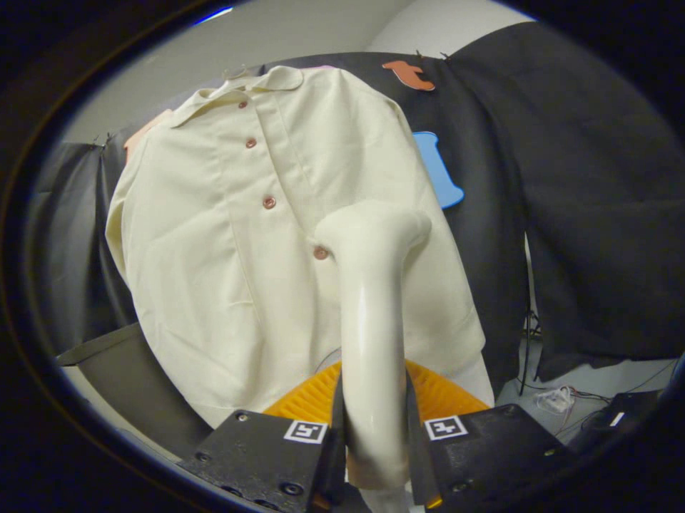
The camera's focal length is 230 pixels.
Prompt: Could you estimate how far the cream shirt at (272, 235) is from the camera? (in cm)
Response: ~23.5 centimetres

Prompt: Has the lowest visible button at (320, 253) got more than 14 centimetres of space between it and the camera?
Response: yes

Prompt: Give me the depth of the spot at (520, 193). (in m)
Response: ~0.635 metres

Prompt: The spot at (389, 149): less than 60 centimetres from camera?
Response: yes

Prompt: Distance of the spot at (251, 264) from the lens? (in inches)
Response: ~9.0 inches

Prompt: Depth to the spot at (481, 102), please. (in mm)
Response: ~612 millimetres

